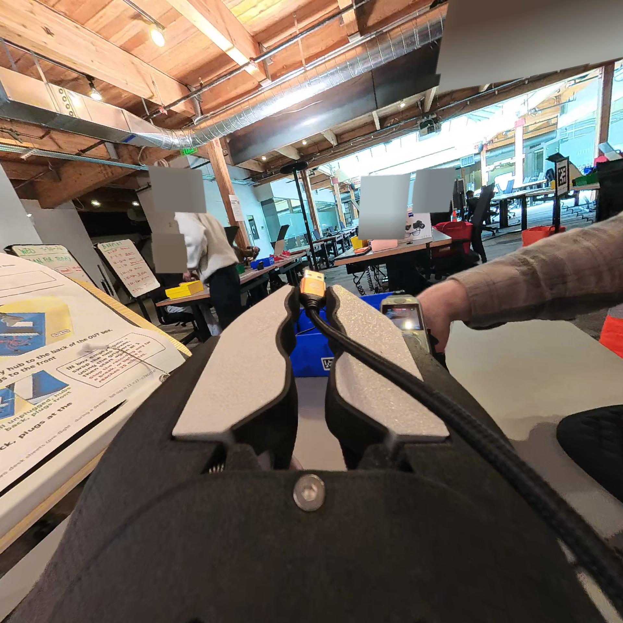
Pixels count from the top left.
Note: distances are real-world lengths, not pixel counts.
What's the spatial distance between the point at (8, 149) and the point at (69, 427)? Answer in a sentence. They're about 5.21 m apart.
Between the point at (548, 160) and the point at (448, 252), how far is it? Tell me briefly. Roughly 2.20 m in a straight line.
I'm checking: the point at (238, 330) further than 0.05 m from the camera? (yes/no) yes
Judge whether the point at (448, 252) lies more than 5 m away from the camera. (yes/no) no
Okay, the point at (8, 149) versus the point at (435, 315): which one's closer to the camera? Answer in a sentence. The point at (435, 315) is closer to the camera.
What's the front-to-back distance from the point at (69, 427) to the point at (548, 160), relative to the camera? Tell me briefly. Around 2.86 m deeper.
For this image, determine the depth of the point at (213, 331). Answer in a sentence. It's about 2.86 m away.
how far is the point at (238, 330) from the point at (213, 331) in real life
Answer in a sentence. That's roughly 2.96 m.
